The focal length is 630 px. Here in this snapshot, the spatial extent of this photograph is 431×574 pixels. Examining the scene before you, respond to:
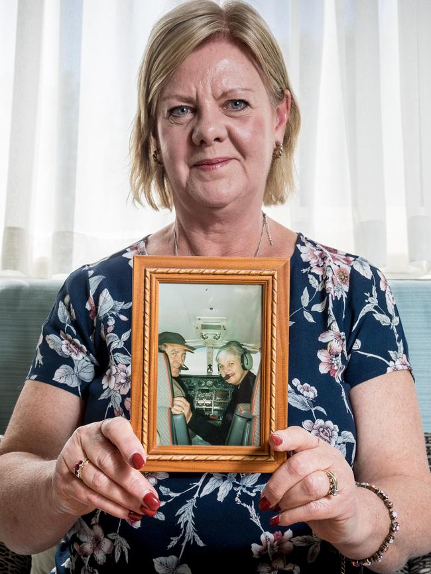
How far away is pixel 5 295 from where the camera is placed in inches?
62.2

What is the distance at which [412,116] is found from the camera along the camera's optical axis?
2010 mm

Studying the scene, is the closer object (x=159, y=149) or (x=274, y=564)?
(x=274, y=564)

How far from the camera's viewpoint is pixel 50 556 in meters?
1.28

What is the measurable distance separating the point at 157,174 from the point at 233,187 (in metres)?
0.32

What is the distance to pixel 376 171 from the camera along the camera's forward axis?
2.01 metres

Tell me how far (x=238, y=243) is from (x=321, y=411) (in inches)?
13.4

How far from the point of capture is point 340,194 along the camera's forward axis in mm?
2025

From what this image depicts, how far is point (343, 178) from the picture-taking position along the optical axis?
2021mm

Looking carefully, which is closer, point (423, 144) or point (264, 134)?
point (264, 134)

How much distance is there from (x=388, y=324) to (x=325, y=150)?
1035 millimetres

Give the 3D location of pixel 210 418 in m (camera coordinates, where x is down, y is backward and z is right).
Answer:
(0.16, -0.78, -0.01)

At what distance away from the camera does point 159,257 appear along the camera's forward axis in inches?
31.0

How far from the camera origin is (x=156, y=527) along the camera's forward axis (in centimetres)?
101

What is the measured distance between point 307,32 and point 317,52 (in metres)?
0.07

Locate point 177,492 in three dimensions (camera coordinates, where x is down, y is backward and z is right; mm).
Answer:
(327, -1006, -61)

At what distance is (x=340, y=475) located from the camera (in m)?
0.76

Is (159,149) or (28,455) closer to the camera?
(28,455)

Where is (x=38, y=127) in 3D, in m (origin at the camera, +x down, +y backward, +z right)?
(-0.54, -2.14, -0.60)

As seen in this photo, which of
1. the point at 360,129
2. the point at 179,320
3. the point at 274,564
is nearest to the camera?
the point at 179,320

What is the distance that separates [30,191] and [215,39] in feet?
3.88

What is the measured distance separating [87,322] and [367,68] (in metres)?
1.34

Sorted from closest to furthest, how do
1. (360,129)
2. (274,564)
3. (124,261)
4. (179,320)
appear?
(179,320) < (274,564) < (124,261) < (360,129)
